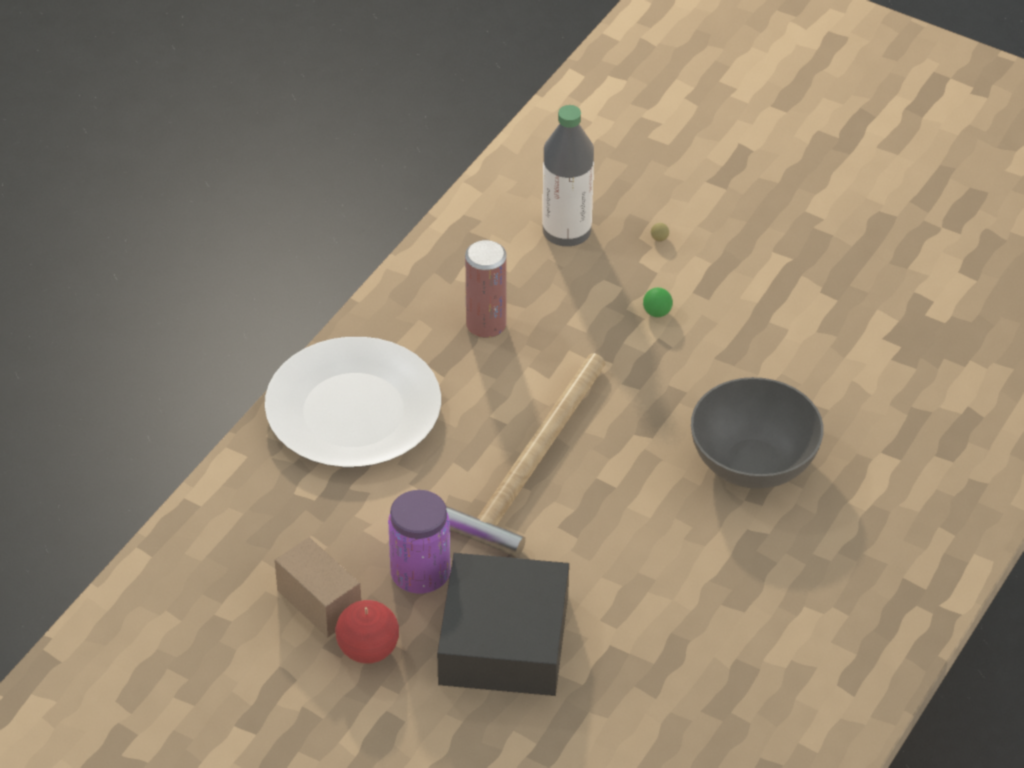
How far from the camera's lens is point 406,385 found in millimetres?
3590

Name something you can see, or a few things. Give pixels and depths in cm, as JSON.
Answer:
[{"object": "jar", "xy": [419, 541], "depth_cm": 329.5}, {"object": "box", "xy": [316, 584], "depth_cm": 330.2}]

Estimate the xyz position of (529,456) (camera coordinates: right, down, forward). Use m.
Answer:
(0.022, 0.090, 3.486)

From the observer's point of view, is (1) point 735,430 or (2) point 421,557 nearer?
(2) point 421,557

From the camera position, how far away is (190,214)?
4.718 metres

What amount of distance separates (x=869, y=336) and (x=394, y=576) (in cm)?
73.9

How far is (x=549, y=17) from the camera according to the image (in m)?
5.071

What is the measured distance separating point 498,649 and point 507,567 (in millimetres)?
122

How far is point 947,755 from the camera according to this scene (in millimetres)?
3971

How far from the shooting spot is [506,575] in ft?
10.856

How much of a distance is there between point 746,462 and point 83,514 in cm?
121.9

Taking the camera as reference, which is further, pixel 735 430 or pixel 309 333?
pixel 309 333

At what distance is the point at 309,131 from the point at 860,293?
1.439 meters

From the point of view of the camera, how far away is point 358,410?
356.6cm

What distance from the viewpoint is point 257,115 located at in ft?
16.036

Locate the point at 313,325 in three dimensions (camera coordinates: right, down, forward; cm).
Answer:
(-32.2, -9.5, 454.2)

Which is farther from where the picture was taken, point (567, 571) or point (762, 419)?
point (762, 419)

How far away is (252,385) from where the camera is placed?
4.452 meters
